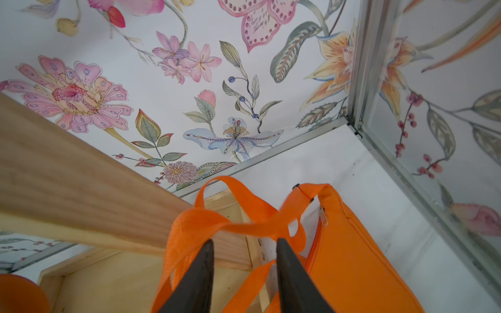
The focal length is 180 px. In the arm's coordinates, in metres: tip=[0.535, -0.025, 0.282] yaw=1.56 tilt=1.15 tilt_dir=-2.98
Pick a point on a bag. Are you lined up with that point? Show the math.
Bag: at (355, 278)
Where the gripper would land if lowered straight down: (301, 280)
Offset right in the image ≈ 0.079 m
Offset up in the image ≈ 0.001 m
Image right, in the arm's axes = (cos(yaw), sin(yaw)) = (cos(1.56), sin(1.56)) = (0.011, 1.000)
Image up, in the arm's axes = (-sin(yaw), cos(yaw)) = (-1.000, 0.011)
Move = offset right · image right + offset up · image up = 0.079 · (0.011, 1.000) + 0.001 · (-1.000, 0.011) = (0.000, 0.079) m
Target = tip + move = (0.535, -0.025) + (0.000, 0.079) = (0.535, 0.054) m
Length of the move = √(0.000² + 0.079²) = 0.079 m
Lined up (within 0.02 m)? 0.079 ≥ 0.02, so no
